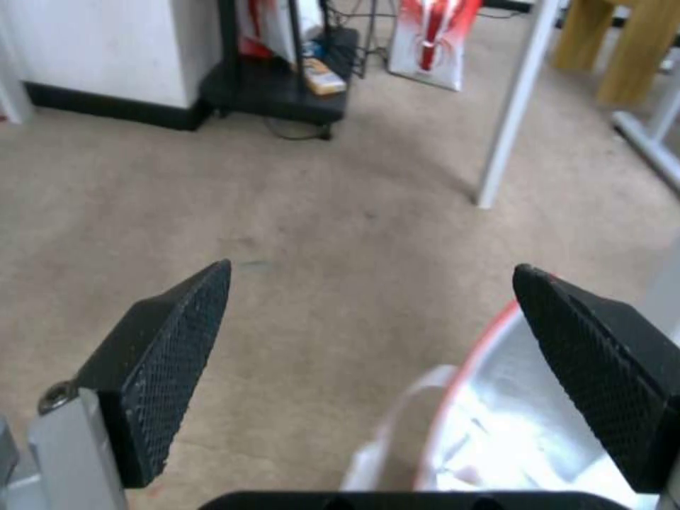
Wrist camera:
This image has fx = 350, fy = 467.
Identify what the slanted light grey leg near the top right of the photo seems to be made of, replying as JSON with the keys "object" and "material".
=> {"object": "light grey leg", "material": "metal"}
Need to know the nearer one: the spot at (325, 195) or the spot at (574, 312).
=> the spot at (574, 312)
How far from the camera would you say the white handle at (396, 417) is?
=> roughly 487mm
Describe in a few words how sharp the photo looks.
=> Slightly blurry and soft
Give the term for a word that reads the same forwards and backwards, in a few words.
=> A palindrome
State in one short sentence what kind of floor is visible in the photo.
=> The floor is a plain, beige-brown surface with some stains.
